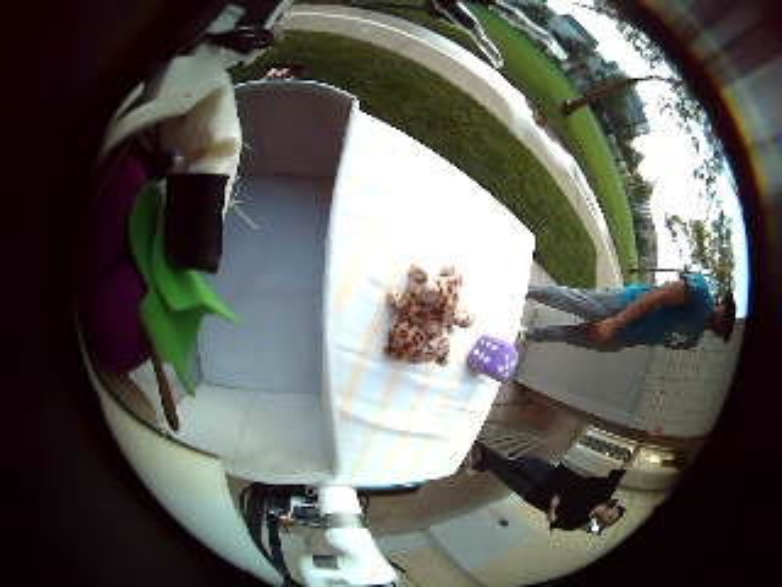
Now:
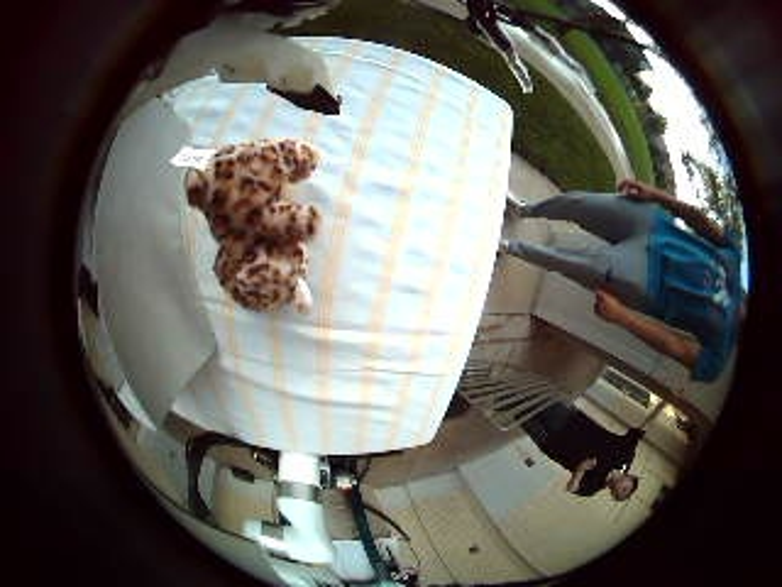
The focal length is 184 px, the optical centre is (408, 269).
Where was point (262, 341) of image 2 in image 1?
[382, 385]
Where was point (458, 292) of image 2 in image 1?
hidden
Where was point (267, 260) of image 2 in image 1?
[446, 335]
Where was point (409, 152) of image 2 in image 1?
[487, 273]
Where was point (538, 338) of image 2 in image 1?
[520, 404]
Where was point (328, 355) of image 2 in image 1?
[423, 396]
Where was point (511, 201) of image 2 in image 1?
hidden
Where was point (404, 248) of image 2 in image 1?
[478, 329]
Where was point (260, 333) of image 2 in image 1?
[382, 379]
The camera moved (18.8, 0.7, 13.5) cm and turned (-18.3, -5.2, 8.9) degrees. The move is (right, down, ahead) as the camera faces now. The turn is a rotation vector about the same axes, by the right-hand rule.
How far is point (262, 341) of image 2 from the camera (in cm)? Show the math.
In image 1: (382, 385)
Lens distortion: too large to triangulate
Depth ≈ 18.1 cm
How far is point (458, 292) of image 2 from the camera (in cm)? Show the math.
In image 1: hidden, so can't triangulate
Depth ≈ 25.8 cm
